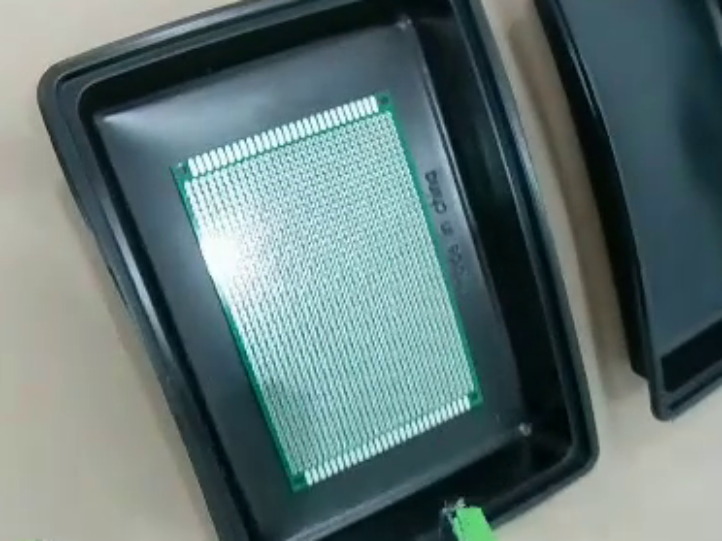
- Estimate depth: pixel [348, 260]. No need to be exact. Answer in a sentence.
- It's about 0.23 m away.
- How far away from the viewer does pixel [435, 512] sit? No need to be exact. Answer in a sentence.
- Its depth is about 0.24 m.
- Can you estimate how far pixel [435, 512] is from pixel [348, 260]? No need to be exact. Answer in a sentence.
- It comes to 0.09 m.
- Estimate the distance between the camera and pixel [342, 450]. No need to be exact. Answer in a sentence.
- The depth is 0.24 m.
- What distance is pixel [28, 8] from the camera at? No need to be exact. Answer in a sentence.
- It's roughly 0.19 m from the lens.
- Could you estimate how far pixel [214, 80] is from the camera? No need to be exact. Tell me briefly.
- About 0.21 m from the camera.
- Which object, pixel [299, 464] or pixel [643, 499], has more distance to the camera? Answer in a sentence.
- I think pixel [643, 499].
